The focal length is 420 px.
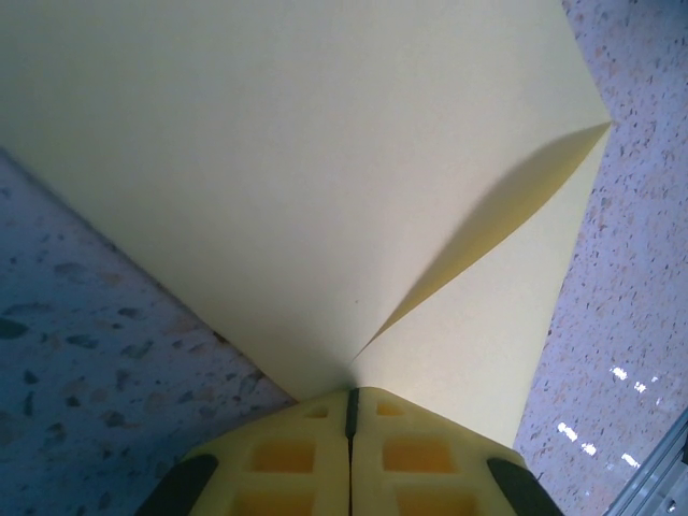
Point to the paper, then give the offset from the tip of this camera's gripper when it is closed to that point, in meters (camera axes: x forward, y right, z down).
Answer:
(302, 161), offset (-0.023, -0.008, -0.050)

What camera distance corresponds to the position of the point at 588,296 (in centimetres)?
14.4

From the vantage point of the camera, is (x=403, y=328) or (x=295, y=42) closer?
(x=295, y=42)

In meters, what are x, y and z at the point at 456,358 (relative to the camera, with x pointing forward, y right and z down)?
(0.110, 0.029, 0.027)

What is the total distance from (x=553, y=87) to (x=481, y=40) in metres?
0.029

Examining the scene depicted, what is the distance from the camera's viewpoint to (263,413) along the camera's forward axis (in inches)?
3.18

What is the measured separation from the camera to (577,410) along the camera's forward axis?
0.169 metres

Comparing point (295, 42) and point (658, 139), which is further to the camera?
point (658, 139)

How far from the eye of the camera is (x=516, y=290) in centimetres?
11.6

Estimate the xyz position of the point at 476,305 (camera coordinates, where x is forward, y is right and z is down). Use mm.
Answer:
(108, 34, 13)

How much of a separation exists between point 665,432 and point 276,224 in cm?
30.7

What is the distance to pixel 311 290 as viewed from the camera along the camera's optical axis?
0.078m

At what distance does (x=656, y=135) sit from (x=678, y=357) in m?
0.152

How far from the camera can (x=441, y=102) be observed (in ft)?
0.270

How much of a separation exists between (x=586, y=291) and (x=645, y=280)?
0.158ft

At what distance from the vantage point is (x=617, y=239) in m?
0.143

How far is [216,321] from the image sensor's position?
0.070m

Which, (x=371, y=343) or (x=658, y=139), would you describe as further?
(x=658, y=139)
